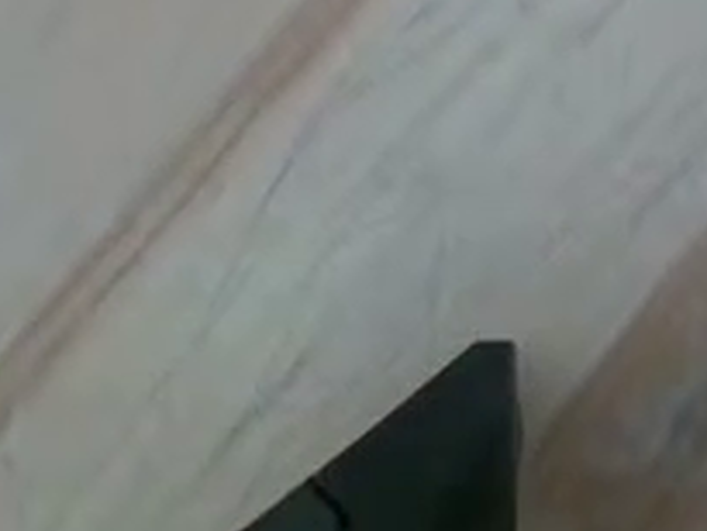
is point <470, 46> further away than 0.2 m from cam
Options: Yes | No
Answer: No
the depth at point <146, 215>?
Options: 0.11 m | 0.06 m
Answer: 0.11 m
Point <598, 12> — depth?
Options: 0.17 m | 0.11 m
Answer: 0.11 m
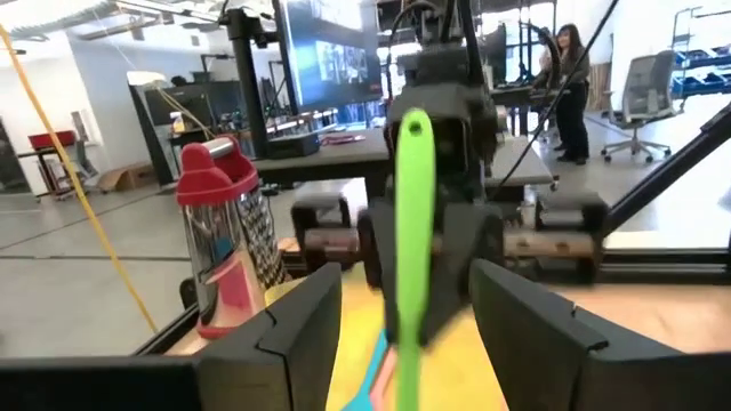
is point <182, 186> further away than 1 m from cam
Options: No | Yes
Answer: No
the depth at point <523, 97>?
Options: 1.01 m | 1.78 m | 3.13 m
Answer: 3.13 m
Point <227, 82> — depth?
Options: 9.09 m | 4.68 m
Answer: 4.68 m
